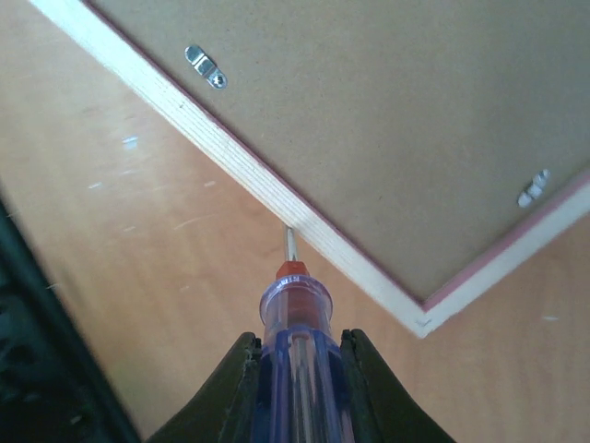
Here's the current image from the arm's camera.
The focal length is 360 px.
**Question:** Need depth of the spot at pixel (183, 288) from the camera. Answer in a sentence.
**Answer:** From the viewpoint of this photo, the spot at pixel (183, 288) is 227 mm away.

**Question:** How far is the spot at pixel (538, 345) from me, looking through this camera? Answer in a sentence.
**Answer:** The scene depth at the spot at pixel (538, 345) is 265 mm.

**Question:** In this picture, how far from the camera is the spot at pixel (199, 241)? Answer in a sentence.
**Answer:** From the viewpoint of this photo, the spot at pixel (199, 241) is 216 mm away.

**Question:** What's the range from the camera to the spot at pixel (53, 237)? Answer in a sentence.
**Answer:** The z-distance from the camera to the spot at pixel (53, 237) is 209 mm.

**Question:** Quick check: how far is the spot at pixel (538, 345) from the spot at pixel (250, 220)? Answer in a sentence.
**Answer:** Going straight from the spot at pixel (538, 345) to the spot at pixel (250, 220) covers 233 mm.

